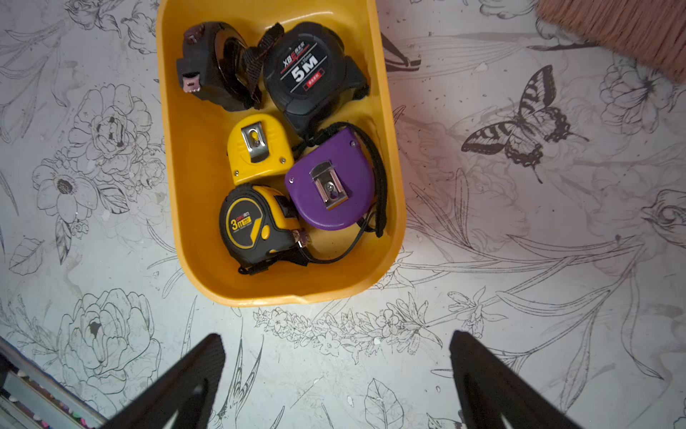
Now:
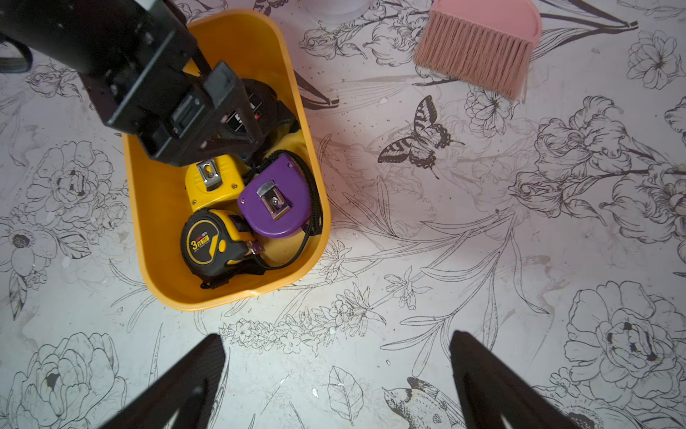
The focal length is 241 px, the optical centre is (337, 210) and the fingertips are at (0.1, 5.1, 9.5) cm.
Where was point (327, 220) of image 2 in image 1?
[401, 225]
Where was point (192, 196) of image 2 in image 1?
[234, 166]
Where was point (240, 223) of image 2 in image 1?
[287, 207]
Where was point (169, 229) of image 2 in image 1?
[208, 200]
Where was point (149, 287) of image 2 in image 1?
[182, 264]
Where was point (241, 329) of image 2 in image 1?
[276, 318]
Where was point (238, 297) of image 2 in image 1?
[280, 299]
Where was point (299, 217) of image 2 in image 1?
[357, 210]
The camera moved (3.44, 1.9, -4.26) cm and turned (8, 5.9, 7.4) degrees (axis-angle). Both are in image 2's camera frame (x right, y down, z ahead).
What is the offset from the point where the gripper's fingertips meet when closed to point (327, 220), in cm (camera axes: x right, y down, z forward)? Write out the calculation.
In image 1: (401, 225)
Lens distortion: small
Without the rotation = (401, 225) rotated by (-8, -5.9, -7.4) degrees = (379, 252)
Disparity in x = 379 - 327 = 52 px
Pixels from centre = 379 - 337 = 42 px
Depth = (focal length * move right - pixels from centre * move ahead) / disparity = (241 * 3.44 - 42 * (-4.26)) / 52 = (829.04 - (-178.92)) / 52 = 1007.96 / 52 = 19.4 cm
Right of the camera = (x - centre x) * depth / focal length = (327 - 337) * 19.4 / 241 = -0.8 cm
Down from the camera = (y - centre y) * depth / focal length = (220 - 210) * 19.4 / 241 = 0.8 cm
Offset = (right, down, depth) - fingertips = (-0.8, 0.8, 19.4) - (0.1, 5.1, 9.5) = (-0.9, -4.3, 9.9) cm
Between the fingers? no
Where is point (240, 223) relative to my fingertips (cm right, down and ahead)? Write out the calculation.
In image 1: (287, 207)
Lens distortion: small
Without the rotation = (287, 207) rotated by (-8, -5.9, -7.4) degrees = (262, 250)
Disparity in y = 250 - 223 = 27 px
Pixels from centre = 250 - 210 = 40 px
Depth = (focal length * move down - pixels from centre * move ahead) / disparity = (241 * 1.9 - 40 * (-4.26)) / 27 = (457.9 - (-170.4)) / 27 = 628.3 / 27 = 23.3 cm
Right of the camera = (x - centre x) * depth / focal length = (240 - 337) * 23.3 / 241 = -9.4 cm
Down from the camera = (y - centre y) * depth / focal length = (223 - 210) * 23.3 / 241 = 1.3 cm
Offset = (right, down, depth) - fingertips = (-9.4, 1.3, 23.3) - (0.1, 5.1, 9.5) = (-9.5, -3.8, 13.8) cm
Between the fingers? no
